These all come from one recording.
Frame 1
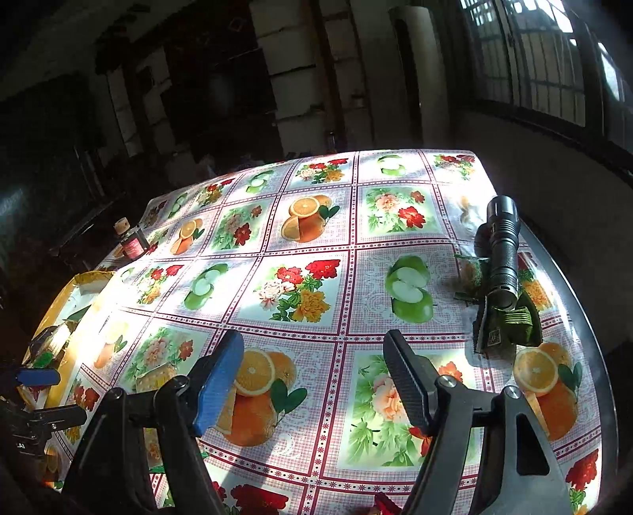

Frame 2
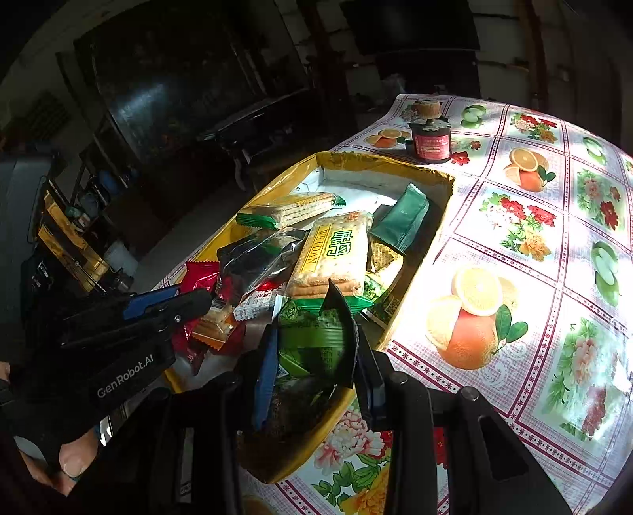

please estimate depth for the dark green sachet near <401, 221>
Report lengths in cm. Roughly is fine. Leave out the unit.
18
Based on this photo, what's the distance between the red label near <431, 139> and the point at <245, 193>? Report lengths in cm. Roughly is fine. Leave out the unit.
218
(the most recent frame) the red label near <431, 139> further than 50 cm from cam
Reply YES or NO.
NO
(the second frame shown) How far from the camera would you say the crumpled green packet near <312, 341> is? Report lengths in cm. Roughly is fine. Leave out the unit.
10
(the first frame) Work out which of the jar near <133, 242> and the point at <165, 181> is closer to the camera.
jar near <133, 242>
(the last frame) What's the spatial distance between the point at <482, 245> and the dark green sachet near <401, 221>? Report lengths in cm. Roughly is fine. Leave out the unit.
8
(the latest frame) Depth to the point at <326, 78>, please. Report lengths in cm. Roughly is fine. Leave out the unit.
214
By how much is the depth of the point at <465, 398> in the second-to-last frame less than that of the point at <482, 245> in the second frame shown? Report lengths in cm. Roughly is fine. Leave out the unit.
12
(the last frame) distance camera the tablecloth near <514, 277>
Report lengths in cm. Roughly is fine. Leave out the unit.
15
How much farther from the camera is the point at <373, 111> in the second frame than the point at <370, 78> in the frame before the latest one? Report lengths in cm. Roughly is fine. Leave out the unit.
36
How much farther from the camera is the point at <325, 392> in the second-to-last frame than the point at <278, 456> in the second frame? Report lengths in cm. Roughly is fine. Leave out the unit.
6
